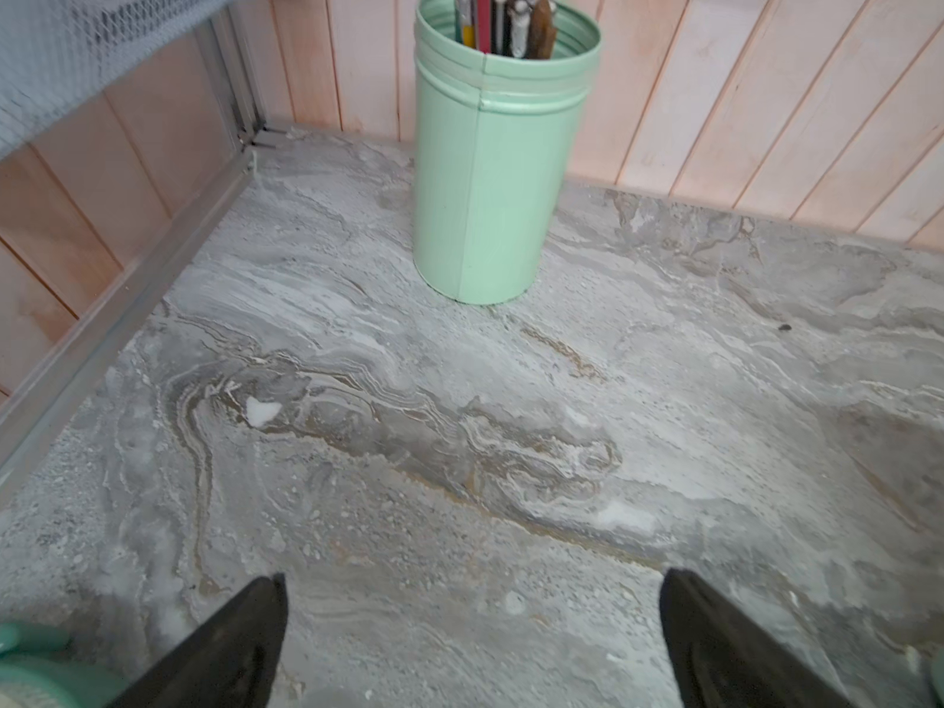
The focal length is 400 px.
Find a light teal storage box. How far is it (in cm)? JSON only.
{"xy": [497, 107], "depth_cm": 19.5}
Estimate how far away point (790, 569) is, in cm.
22.5
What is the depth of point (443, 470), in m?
0.233
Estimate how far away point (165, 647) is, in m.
0.176
